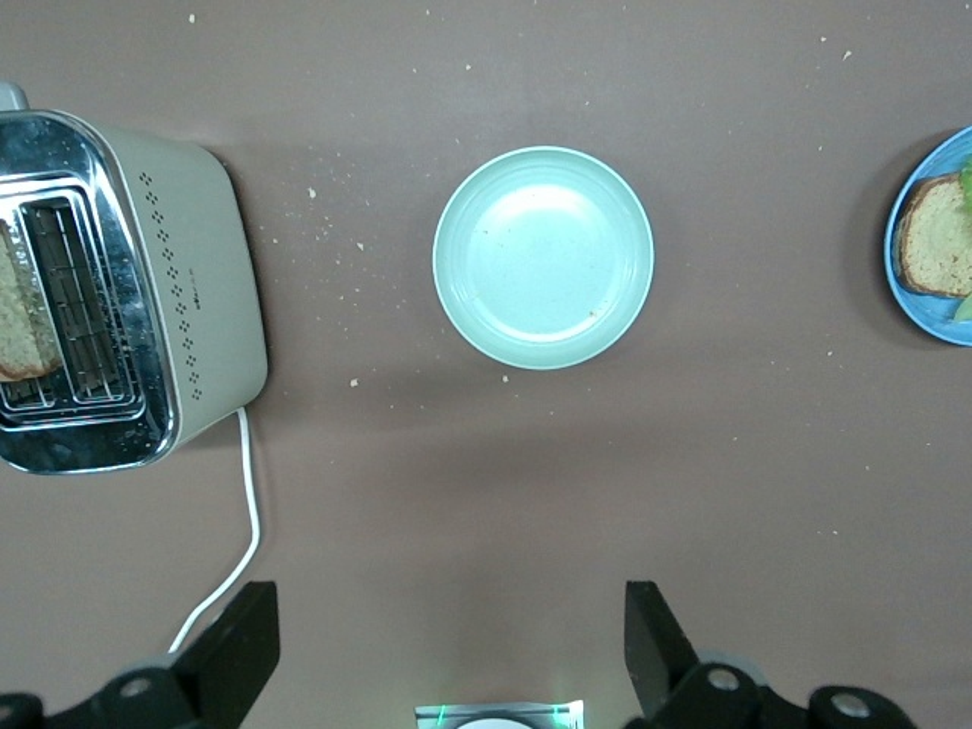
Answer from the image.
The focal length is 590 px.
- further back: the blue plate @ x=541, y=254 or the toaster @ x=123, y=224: the blue plate
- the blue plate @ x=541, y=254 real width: 20 cm
